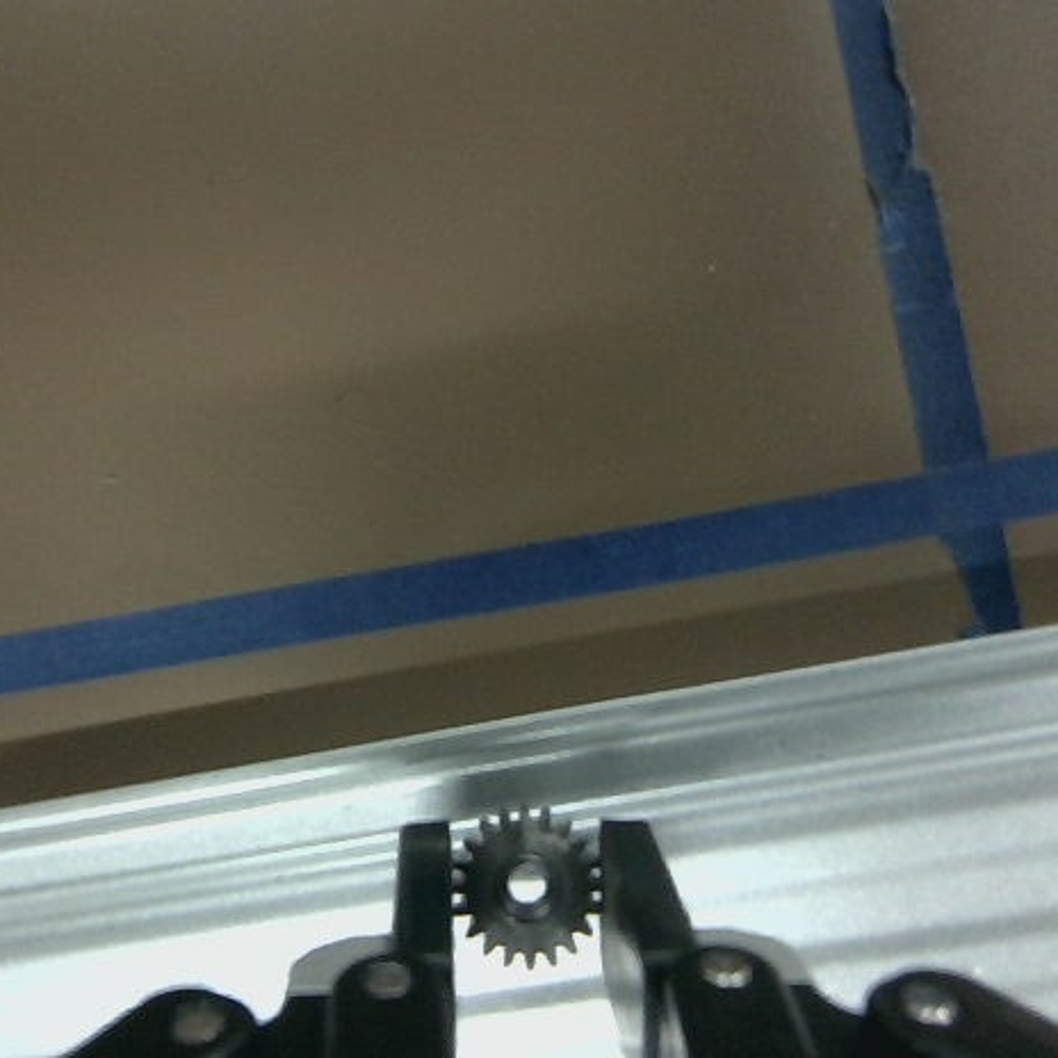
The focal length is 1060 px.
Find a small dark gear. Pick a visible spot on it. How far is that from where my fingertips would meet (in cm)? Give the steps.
Where the fingertips would meet: at (524, 892), depth ≈ 16.0 cm
Small dark gear: at (525, 876), depth ≈ 15.0 cm
Ahead = object depth - fingertip depth = 15.0 - 16.0 = -1.0 cm
Right of the fingertips ≈ -0.1 cm
Down from the fingertips ≈ -0.6 cm
Straight-line distance = √(ahead² + right² + down²) = √((-1.0)² + (-0.1)² + (-0.6)²) = 1.2 cm
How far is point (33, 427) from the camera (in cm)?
18.4
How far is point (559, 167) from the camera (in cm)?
17.6
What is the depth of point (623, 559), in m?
0.171
